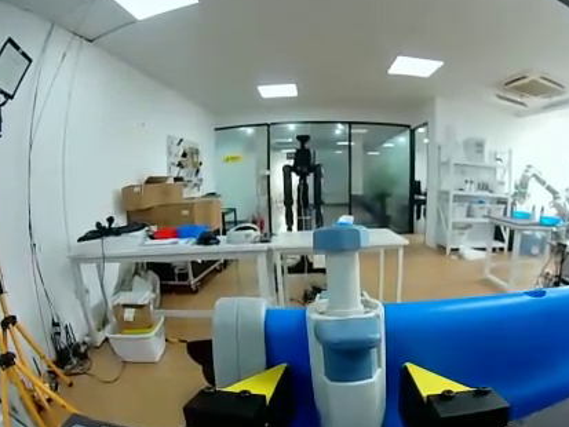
So is the pipette at (345,416) further from the camera than 0.037 m, would you say?
a. No
b. Yes
b. Yes
So is pixel (396,415) further from the camera than 0.2 m, would you say?
a. Yes
b. No
b. No
So is pixel (194,108) further from the camera than 9 m, would you say?
a. Yes
b. No
b. No
So is pixel (464,139) further from the camera than 8.2 m, would you say?
a. Yes
b. No
b. No
So is pixel (108,373) further from the camera than 3 m, would you say?
a. No
b. Yes
a. No
So is pixel (414,91) further from the camera than 3 m, would you say?
a. No
b. Yes
b. Yes
How far away from the viewer does pixel (221,357) sit? A rough figure will do.
0.1 m
What's the camera's distance to pixel (200,112)?
a. 5.1 m
b. 2.9 m
c. 1.7 m
a. 5.1 m
